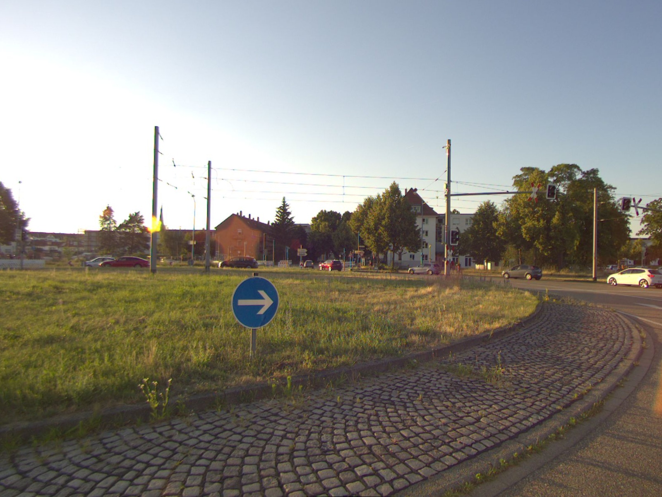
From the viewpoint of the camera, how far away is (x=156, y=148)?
2519 cm

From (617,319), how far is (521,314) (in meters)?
2.72

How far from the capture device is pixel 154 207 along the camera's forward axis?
24882mm

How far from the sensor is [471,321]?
25.5ft

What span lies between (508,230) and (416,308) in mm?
41371

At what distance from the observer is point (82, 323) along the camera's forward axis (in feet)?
21.5

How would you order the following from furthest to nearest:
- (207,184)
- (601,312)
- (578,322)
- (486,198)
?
1. (486,198)
2. (207,184)
3. (601,312)
4. (578,322)

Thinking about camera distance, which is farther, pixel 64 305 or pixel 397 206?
pixel 397 206

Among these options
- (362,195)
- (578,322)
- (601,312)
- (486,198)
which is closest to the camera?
(578,322)

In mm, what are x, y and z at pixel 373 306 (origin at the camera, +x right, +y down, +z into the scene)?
(989, 1280, 9279)

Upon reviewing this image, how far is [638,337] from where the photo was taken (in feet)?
24.2

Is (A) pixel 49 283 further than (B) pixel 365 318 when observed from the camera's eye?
Yes

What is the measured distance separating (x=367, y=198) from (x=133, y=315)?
63.7 m

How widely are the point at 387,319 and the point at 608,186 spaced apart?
6277 centimetres

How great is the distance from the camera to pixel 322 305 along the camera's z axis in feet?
28.2

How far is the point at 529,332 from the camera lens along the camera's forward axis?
7.35m

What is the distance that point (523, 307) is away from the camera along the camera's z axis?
32.4ft

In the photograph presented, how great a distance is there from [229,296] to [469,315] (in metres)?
5.71

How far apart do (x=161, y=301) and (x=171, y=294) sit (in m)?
1.29

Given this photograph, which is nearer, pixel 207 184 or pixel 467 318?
pixel 467 318

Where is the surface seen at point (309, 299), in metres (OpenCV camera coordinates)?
(-0.53, 1.23, 10.30)

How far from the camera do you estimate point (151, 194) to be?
24.8 metres

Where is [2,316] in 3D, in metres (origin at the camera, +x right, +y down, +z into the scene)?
(-5.64, 1.12, 7.34)
